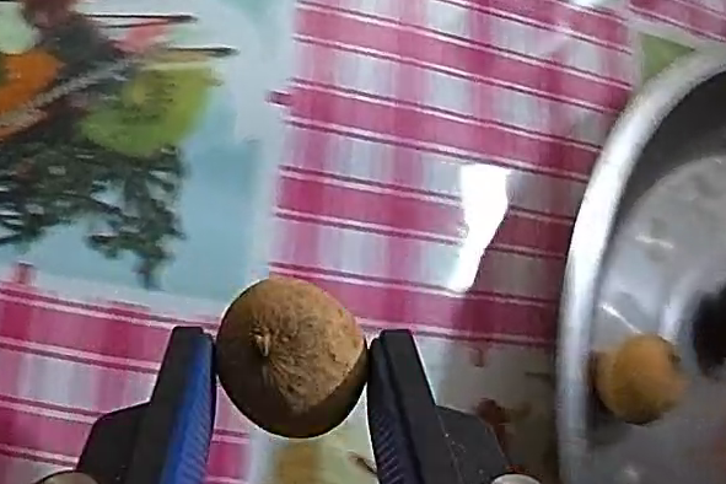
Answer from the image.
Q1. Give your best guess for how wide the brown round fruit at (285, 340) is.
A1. Roughly 26 mm.

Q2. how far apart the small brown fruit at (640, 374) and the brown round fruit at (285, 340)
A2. Roughly 128 mm.

